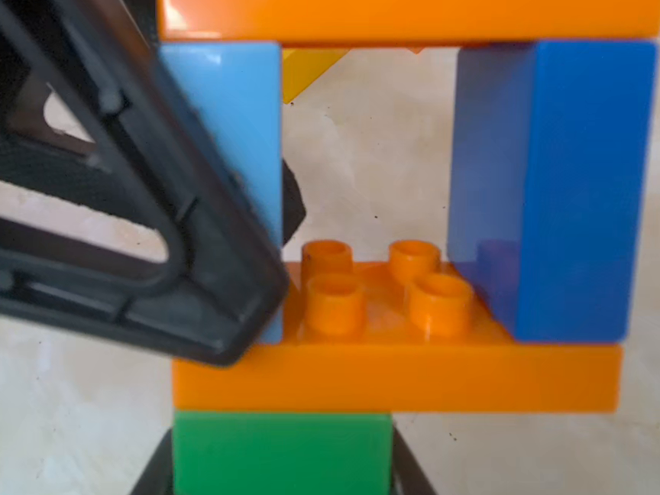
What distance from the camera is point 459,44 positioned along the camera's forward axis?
0.066 meters

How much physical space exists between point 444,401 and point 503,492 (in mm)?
153

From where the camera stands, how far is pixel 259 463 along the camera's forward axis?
0.245 feet

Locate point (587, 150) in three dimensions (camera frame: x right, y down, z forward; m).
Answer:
(0.032, -0.012, 0.067)

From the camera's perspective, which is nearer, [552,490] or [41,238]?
[41,238]

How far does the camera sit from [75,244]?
58 millimetres

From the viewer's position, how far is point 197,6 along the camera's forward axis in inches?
2.21

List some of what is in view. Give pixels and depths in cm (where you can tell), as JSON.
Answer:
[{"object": "light blue brick", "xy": [224, 104], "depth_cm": 6.0}, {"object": "yellow brick", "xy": [312, 69]}, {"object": "green brick", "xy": [280, 486]}]

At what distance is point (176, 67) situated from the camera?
0.188 feet

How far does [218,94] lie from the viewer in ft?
0.194

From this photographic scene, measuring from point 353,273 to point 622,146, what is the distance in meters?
0.040

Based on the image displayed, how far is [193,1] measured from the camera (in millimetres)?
56

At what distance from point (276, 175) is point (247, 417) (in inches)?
1.25

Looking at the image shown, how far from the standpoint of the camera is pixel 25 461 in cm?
20.5

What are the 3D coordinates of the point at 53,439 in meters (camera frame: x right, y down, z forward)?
(-0.113, 0.071, 0.209)
